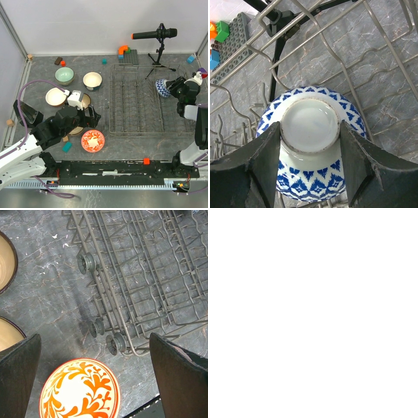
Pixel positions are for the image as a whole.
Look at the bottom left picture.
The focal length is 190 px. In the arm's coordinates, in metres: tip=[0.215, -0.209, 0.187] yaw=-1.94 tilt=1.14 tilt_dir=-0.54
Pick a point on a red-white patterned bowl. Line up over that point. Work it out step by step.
Red-white patterned bowl: pixel (80, 388)
Going straight down, the gripper lands at: (58, 348)
Error right in the image ≈ 0.035 m
Error up in the image ≈ -0.064 m
Image right, in the arm's axes = (cos(yaw), sin(yaw)) = (cos(-1.94), sin(-1.94)) = (-0.361, -0.933)
Image up, in the arm's axes = (-sin(yaw), cos(yaw)) = (0.933, -0.361)
Move = error right × image right + error up × image up = 0.035 × (-0.361, -0.933) + (-0.064) × (0.933, -0.361) = (-0.072, -0.010) m
New position = tip + move = (0.215, -0.209) + (-0.072, -0.010) = (0.143, -0.219) m
Distance to move = √((-0.072)² + (-0.010)²) = 0.073 m
Lined up before the move (within 0.02 m)? 0.073 ≥ 0.02, so no
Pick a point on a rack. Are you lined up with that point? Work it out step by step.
Rack: pixel (170, 275)
Going straight down, the gripper lands at: (58, 348)
Error right in the image ≈ 0.245 m
Error up in the image ≈ 0.168 m
Image right, in the arm's axes = (cos(yaw), sin(yaw)) = (cos(-1.94), sin(-1.94)) = (-0.361, -0.933)
Image up, in the arm's axes = (-sin(yaw), cos(yaw)) = (0.933, -0.361)
Move = error right × image right + error up × image up = 0.245 × (-0.361, -0.933) + 0.168 × (0.933, -0.361) = (0.068, -0.289) m
New position = tip + move = (0.215, -0.209) + (0.068, -0.289) = (0.283, -0.498) m
Distance to move = √(0.068² + (-0.289)²) = 0.297 m
Lined up (within 0.02 m)? 0.297 ≥ 0.02, so no
